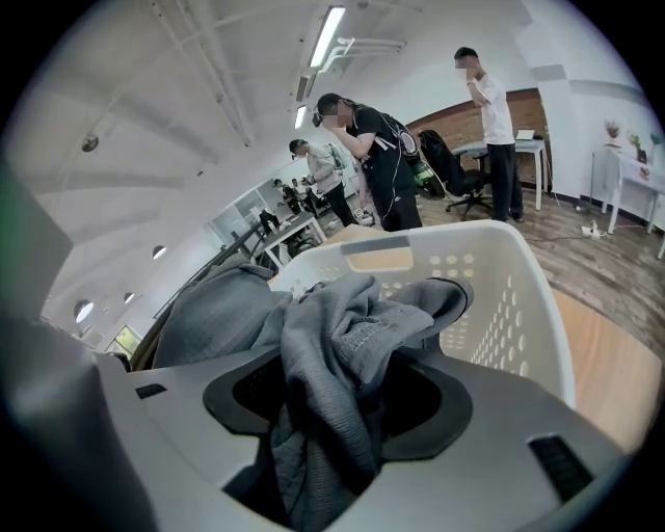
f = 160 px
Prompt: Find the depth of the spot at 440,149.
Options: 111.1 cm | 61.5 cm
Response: 111.1 cm

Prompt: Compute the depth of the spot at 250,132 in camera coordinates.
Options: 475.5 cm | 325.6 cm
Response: 325.6 cm

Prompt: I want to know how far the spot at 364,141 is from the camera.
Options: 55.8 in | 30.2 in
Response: 30.2 in

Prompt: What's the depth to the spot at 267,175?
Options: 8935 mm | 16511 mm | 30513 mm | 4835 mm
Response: 4835 mm

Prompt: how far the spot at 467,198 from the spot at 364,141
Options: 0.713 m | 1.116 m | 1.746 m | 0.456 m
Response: 1.746 m

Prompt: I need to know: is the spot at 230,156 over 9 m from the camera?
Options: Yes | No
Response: No

